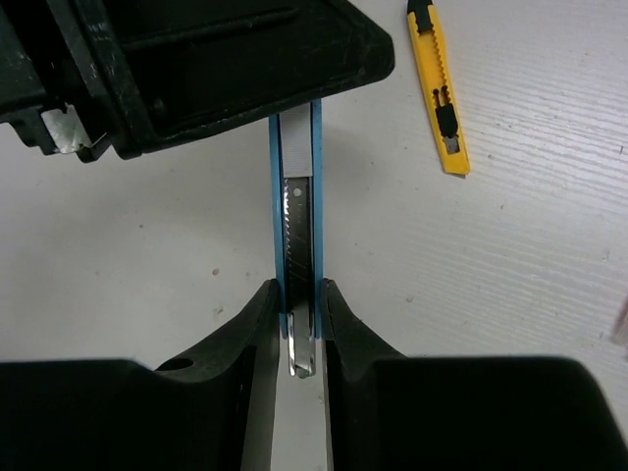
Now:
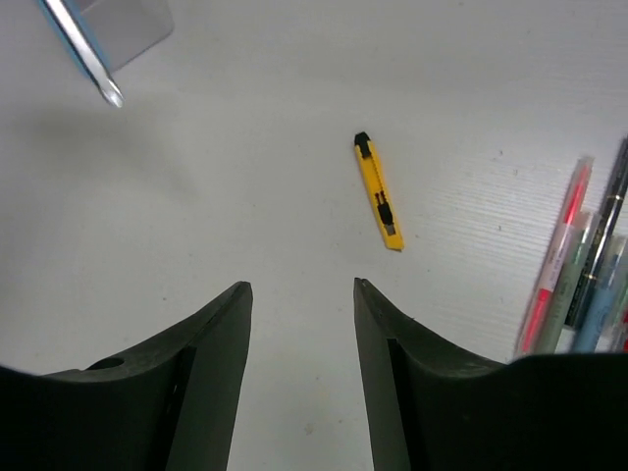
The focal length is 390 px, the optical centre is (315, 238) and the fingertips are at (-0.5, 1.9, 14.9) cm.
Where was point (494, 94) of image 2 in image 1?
out of view
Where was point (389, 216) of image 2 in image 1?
[452, 126]
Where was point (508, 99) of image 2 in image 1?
out of view
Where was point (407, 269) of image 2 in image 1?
[472, 204]
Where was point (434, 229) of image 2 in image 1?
[515, 146]
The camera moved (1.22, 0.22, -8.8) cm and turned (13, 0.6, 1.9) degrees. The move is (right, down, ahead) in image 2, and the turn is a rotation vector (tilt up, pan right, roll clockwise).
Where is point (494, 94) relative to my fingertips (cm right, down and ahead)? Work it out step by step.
Match in image 1: out of view, so can't triangulate
Depth: about 30.4 cm
Right of the camera: about 14.1 cm
Down from the camera: about -11.3 cm
Offset = (right, down, depth) - fingertips = (14.1, -11.3, 30.4) - (-0.5, 1.9, 14.9) = (14.6, -13.2, 15.5) cm
Is that point where the fingertips would close? no
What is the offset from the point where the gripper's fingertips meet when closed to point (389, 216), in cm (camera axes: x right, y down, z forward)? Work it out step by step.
Match in image 1: (452, 126)
Lens distortion: small
Corrected for the turn = (452, 126) rotated by (-13, -0.6, -1.9) degrees = (440, 213)
Parallax in x = 440 - 389 = 51 px
Pixels from centre = 440 - 315 = 125 px
Depth = (focal length * move right - pixels from centre * move ahead) / parallax = (390 * 1.22 - 125 * (-8.8)) / 51 = (475.8 - (-1100)) / 51 = 1575.8 / 51 = 30.9 cm
Right of the camera = (x - centre x) * depth / focal length = (389 - 315) * 30.9 / 390 = 5.9 cm
Down from the camera = (y - centre y) * depth / focal length = (216 - 238) * 30.9 / 390 = -1.7 cm
Offset = (right, down, depth) - fingertips = (5.9, -1.7, 30.9) - (-0.5, 1.9, 14.9) = (6.4, -3.6, 16.0) cm
Is that point where the fingertips would close? no
